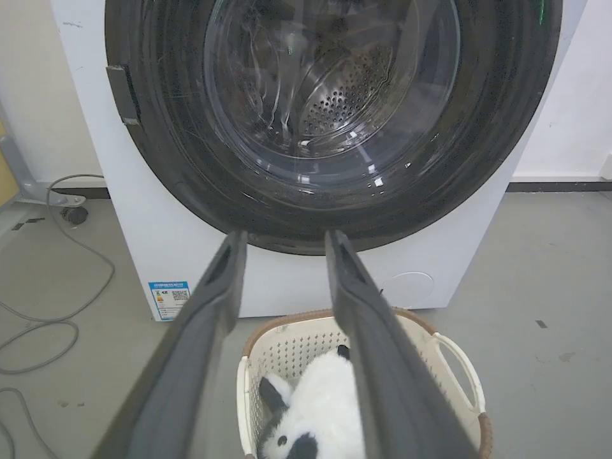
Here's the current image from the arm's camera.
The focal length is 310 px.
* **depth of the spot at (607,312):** 73.4 cm
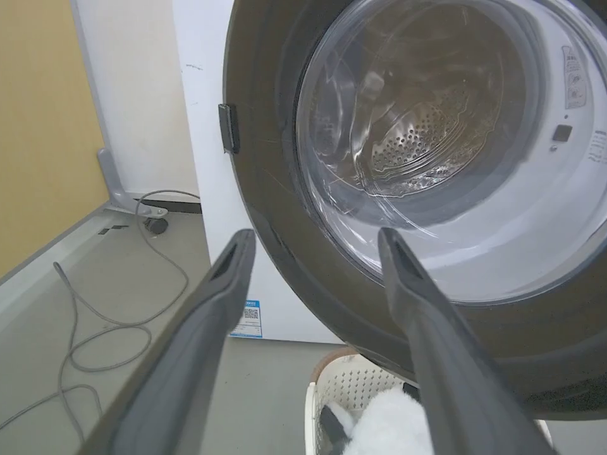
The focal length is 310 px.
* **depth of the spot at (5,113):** 68.7 cm
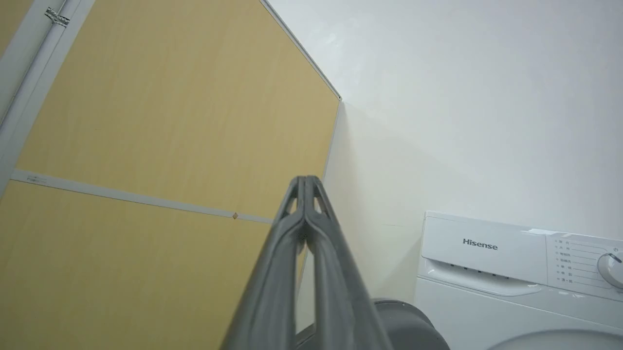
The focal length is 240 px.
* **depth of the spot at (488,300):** 39.7 cm
